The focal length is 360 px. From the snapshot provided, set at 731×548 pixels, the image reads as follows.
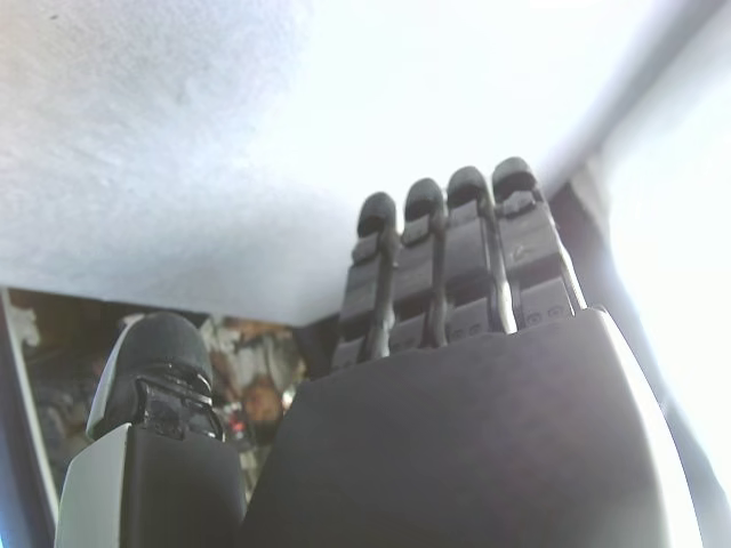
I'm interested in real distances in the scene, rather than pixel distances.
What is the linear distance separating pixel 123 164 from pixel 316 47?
12.9 centimetres

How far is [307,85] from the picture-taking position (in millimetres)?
196

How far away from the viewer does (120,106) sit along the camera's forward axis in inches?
6.44

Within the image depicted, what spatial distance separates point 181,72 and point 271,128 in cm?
6.5

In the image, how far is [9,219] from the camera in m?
0.206

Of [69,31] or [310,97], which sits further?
[310,97]

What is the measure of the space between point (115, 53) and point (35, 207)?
5.12 inches

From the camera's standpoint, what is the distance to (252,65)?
0.170m

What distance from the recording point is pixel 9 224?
0.686 feet

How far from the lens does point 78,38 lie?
0.417 ft

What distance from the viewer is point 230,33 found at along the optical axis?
5.89 inches

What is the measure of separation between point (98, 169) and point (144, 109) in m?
0.056

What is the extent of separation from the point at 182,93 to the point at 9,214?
0.138 m

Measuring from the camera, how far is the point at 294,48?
169 mm

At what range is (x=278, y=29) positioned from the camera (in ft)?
0.513

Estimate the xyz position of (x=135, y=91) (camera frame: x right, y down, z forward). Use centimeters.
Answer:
(-11.6, -8.5, 15.8)

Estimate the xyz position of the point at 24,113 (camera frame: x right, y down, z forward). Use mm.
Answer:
(-158, -71, 146)

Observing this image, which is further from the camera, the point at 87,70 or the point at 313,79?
the point at 313,79

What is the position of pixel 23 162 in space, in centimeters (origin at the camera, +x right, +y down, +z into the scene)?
(-18.4, -5.8, 17.0)

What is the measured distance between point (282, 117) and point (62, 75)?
0.103m
